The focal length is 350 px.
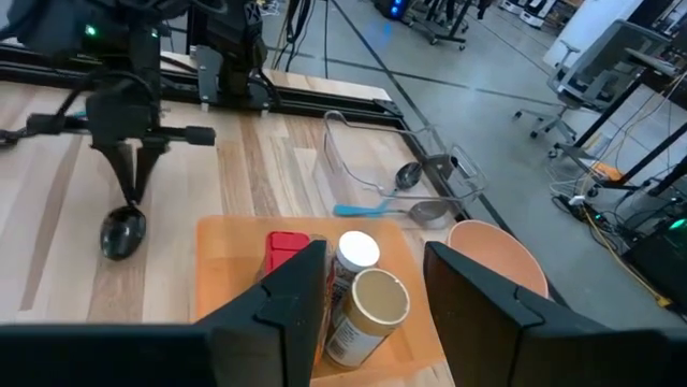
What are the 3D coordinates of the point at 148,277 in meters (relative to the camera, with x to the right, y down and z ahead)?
(-0.214, 0.091, 0.382)

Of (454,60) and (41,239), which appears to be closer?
(41,239)

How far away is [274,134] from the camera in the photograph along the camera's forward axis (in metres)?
0.646

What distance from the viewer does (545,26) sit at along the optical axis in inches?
213.01

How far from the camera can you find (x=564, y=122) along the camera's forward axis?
3639 mm

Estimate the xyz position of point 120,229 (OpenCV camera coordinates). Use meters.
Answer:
(-0.247, 0.038, 0.385)

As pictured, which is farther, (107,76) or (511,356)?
(107,76)

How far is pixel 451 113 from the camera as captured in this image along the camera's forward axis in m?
3.379

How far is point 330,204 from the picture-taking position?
0.562 metres

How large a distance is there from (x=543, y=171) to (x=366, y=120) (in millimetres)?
2859

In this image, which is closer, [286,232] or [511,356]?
[511,356]

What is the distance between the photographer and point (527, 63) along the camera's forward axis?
17.195 feet

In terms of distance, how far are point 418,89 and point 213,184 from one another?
10.988ft

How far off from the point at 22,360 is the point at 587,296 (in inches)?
101.06

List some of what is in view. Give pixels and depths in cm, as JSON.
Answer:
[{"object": "bowl", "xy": [499, 256], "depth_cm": 53.0}]

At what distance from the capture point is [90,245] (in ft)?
1.264

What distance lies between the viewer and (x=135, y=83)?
0.356m

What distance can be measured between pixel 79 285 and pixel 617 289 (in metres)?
2.755
